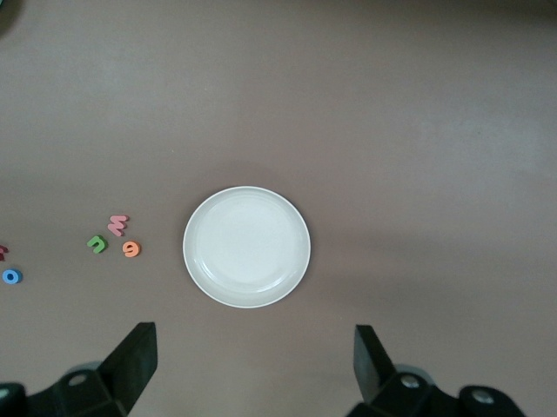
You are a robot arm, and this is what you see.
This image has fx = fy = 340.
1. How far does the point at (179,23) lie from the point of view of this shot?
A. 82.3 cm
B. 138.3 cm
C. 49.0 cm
C
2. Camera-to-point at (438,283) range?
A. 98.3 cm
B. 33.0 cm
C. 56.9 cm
C
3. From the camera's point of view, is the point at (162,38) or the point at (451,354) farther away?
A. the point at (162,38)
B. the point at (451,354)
B
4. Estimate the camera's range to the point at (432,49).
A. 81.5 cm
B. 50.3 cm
B
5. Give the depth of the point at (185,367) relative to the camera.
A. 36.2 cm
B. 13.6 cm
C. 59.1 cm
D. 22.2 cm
C
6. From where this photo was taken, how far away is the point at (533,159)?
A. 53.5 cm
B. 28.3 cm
A
